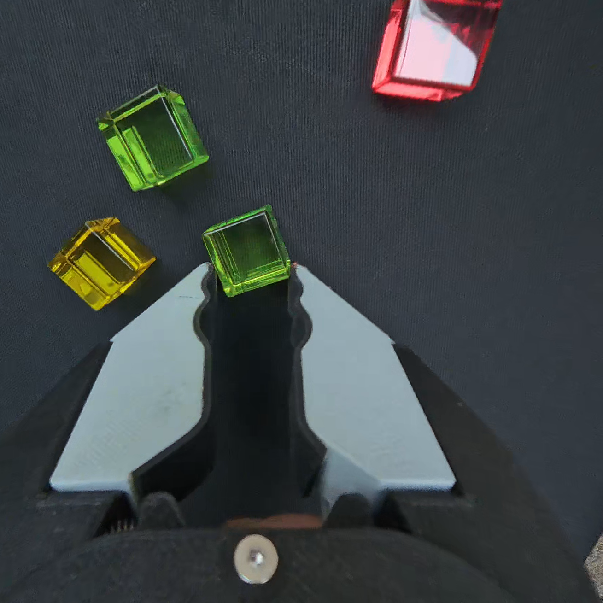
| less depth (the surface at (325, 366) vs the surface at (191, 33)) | surface at (325, 366) |
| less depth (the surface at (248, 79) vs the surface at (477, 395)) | surface at (248, 79) |
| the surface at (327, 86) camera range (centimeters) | 13 |
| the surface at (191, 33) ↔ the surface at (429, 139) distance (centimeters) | 9 |
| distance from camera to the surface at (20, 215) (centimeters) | 14 |
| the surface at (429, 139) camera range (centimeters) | 14 |
